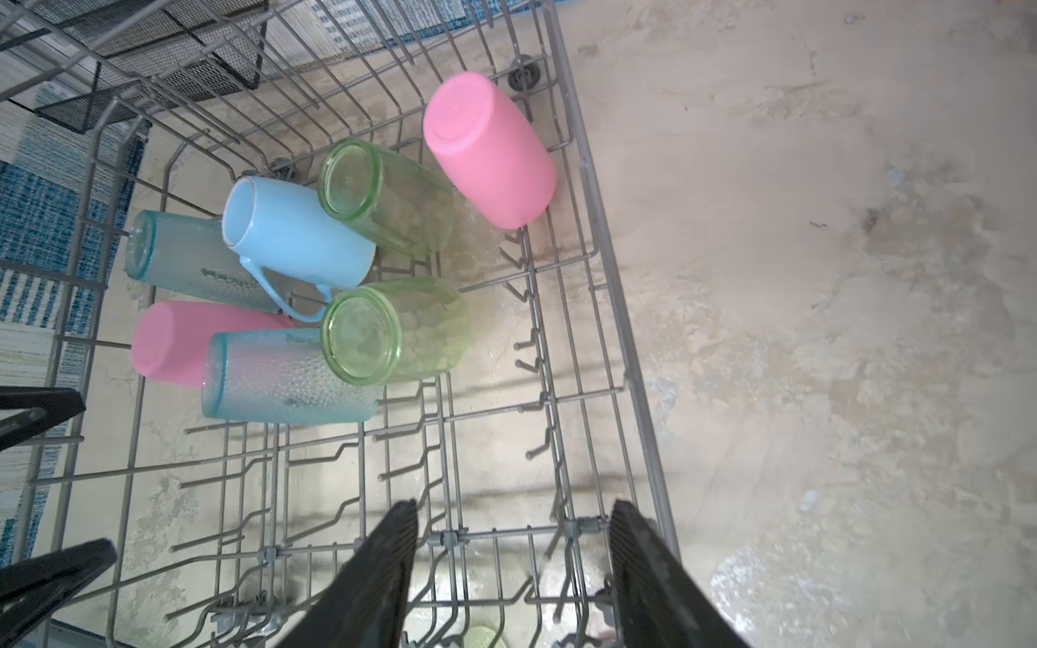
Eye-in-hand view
### how long the yellow-green dimpled plastic tumbler at (397,327) in real life
Report lengths in cm.
11.0

### how wide would u say the green cup at (397,203) is
Report lengths in cm.
7.0

